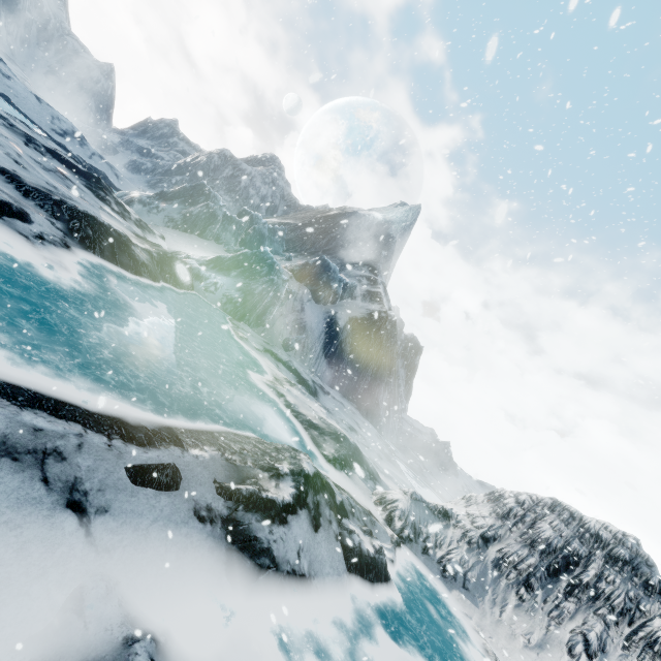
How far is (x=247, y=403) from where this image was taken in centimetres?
1168

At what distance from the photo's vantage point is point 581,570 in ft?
37.0

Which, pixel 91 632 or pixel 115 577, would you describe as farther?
pixel 115 577

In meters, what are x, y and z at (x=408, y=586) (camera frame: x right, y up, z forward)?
(2.04, -6.70, 8.66)

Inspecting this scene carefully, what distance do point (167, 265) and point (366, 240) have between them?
40.5 m

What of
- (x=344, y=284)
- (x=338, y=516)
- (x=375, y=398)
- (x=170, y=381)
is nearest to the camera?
(x=338, y=516)

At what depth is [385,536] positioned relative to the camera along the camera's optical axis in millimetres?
9750

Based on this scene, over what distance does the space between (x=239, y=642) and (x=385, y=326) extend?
1322 inches

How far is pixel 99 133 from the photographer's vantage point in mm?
73812

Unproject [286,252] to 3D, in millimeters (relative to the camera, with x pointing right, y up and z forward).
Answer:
(-6234, 11074, 46938)

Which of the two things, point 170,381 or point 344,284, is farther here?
point 344,284

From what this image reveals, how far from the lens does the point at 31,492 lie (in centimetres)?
335

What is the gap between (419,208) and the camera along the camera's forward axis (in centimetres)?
6297

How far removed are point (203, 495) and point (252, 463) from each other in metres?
1.50

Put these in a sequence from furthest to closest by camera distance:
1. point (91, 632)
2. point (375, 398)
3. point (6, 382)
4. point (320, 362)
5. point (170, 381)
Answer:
1. point (375, 398)
2. point (320, 362)
3. point (170, 381)
4. point (6, 382)
5. point (91, 632)

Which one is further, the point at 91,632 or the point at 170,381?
the point at 170,381

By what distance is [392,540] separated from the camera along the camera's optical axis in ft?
32.4

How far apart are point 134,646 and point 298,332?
27034 millimetres

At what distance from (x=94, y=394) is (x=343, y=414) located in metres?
19.5

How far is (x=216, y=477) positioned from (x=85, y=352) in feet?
13.1

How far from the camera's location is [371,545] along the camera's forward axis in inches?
302

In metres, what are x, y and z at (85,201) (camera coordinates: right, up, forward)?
(-13.48, 7.06, 18.16)

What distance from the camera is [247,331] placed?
74.9 feet
